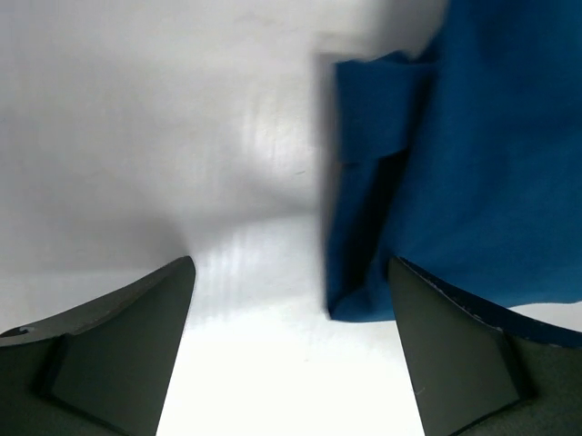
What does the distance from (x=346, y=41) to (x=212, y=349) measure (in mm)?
151

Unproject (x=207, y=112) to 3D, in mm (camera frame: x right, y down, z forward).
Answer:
(-32, -42, 133)

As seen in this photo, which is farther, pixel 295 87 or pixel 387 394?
pixel 387 394

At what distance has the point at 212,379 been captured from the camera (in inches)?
7.03

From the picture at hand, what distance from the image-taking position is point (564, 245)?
0.162m

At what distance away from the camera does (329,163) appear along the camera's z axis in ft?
0.530

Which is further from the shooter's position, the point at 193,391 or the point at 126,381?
the point at 193,391

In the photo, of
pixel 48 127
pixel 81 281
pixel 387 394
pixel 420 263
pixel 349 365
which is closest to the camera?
pixel 48 127

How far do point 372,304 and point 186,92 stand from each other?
0.124m

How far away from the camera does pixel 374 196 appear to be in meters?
0.158

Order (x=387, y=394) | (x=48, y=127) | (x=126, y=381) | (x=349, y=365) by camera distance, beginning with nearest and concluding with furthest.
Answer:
1. (x=126, y=381)
2. (x=48, y=127)
3. (x=349, y=365)
4. (x=387, y=394)

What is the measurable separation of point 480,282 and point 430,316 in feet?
0.293

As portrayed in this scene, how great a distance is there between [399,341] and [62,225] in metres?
0.196

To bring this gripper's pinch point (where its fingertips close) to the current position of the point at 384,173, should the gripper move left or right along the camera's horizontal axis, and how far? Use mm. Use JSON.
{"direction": "right", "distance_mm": 40}

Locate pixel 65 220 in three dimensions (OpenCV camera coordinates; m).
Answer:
(-0.082, -0.001, 0.127)

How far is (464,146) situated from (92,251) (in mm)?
147

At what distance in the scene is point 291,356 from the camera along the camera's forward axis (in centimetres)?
19.5

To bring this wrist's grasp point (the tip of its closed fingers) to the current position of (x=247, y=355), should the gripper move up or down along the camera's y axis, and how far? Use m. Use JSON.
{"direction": "down", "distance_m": 0.050}

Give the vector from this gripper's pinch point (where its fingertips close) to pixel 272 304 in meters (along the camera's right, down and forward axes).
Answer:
(-0.009, 0.023, 0.028)

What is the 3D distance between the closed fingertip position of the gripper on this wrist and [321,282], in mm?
41

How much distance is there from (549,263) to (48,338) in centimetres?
19.7

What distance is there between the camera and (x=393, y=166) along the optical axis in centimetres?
15.0

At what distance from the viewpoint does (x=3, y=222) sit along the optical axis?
0.391ft

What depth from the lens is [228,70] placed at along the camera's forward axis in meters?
0.131

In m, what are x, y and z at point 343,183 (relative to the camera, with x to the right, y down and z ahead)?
(0.022, -0.018, 0.159)

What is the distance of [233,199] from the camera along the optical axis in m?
0.149

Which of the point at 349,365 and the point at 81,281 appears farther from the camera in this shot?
the point at 349,365
